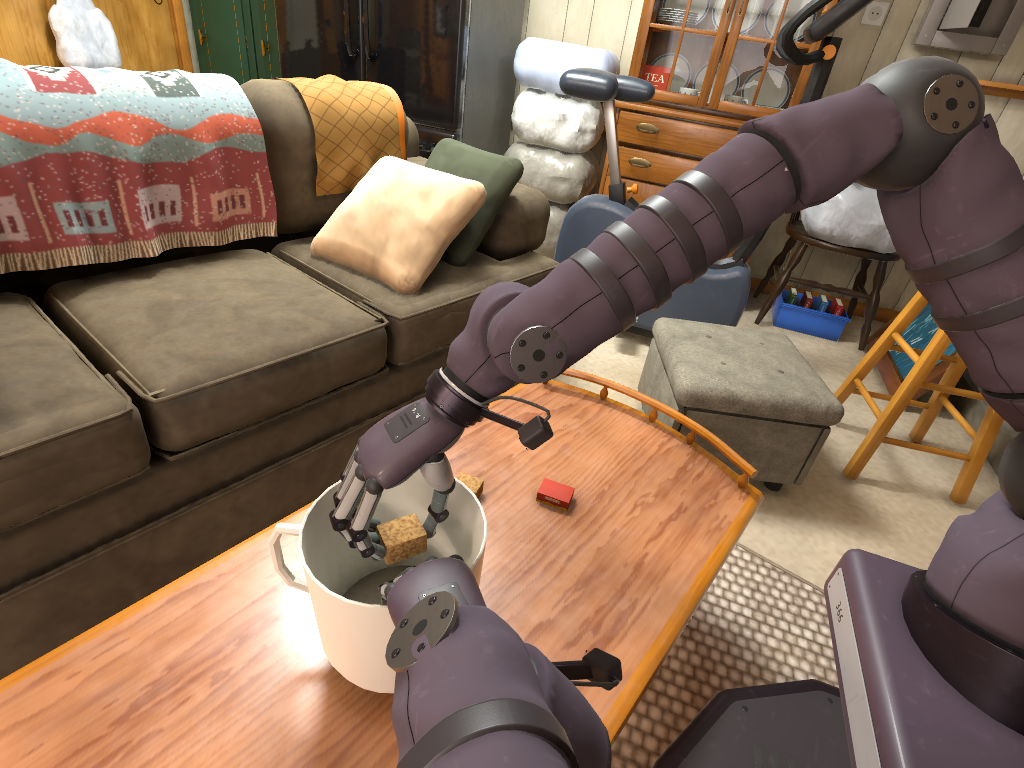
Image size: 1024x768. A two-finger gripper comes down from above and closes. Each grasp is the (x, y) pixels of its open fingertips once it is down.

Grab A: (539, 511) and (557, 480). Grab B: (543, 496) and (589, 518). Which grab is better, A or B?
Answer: A

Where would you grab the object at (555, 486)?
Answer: [[528, 493], [576, 510]]

